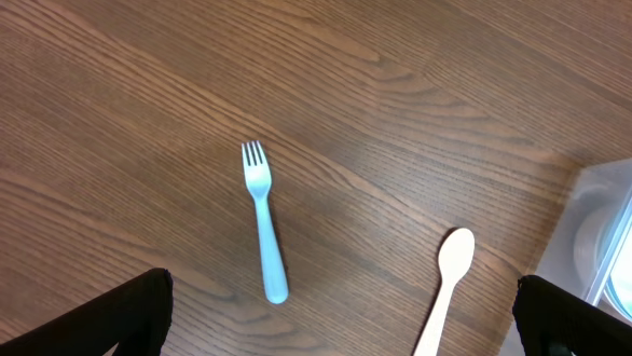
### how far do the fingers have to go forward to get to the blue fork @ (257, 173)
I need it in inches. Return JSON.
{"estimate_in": 9.2}

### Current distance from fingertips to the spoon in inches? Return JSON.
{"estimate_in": 11.0}

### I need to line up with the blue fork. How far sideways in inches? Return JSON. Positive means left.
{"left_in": 3.4}

